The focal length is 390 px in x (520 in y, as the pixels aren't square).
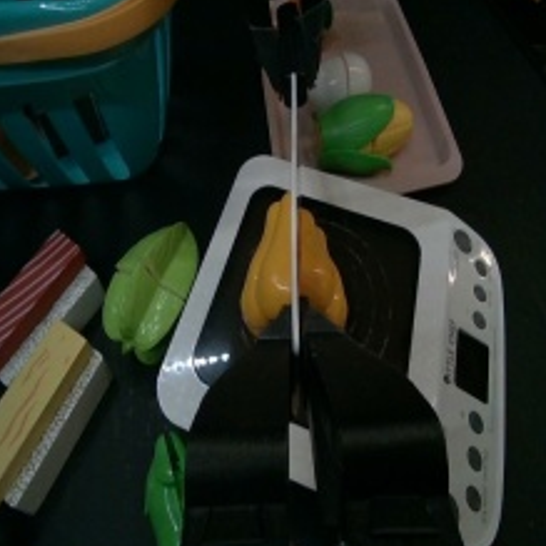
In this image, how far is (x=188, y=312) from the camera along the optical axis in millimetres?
207

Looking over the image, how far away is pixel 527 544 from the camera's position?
18.7 centimetres

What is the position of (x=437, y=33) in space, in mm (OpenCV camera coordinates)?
(154, -168, 361)

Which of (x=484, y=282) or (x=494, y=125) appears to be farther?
(x=494, y=125)

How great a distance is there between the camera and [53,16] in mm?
179

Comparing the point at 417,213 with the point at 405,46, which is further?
the point at 405,46

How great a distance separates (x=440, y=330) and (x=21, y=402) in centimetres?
20.4

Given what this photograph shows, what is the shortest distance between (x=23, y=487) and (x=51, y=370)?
40 mm

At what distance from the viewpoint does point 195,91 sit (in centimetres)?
32.4

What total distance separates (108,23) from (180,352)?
124 millimetres

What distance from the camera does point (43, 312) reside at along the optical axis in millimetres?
206

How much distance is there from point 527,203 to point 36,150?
332mm

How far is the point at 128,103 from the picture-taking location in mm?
229

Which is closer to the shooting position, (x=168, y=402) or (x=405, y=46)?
(x=168, y=402)

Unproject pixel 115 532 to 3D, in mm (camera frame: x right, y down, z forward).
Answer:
(-76, 94, 188)

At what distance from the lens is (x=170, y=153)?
11.57 inches

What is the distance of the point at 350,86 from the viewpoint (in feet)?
0.950

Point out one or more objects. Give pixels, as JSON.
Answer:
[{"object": "black-handled knife", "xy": [295, 150]}, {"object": "squash", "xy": [287, 265]}]
